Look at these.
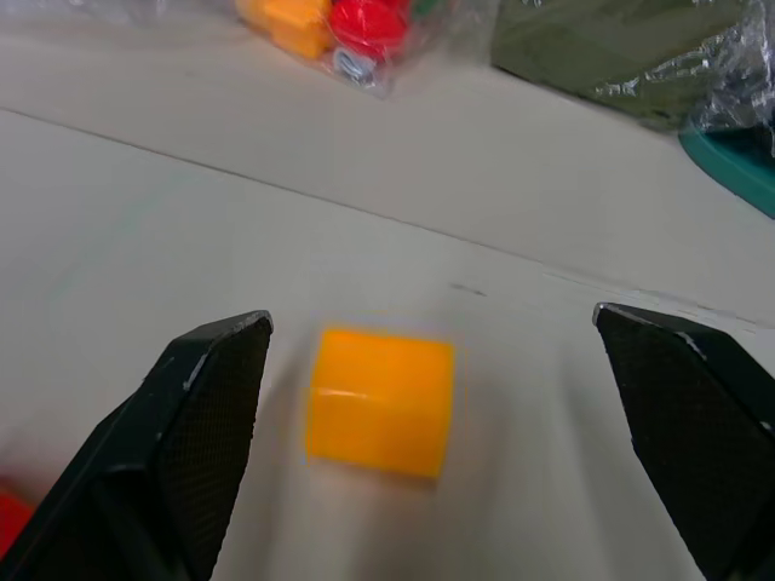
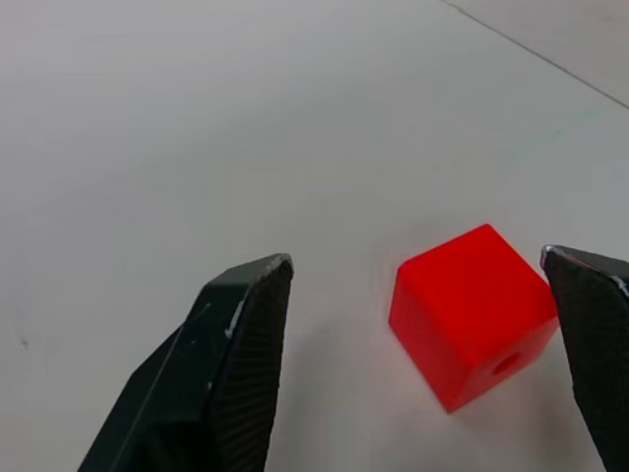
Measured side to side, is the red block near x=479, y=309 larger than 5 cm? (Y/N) N.
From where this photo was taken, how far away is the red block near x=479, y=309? The camera sees the red block near x=479, y=309 at a depth of 10.0 cm.
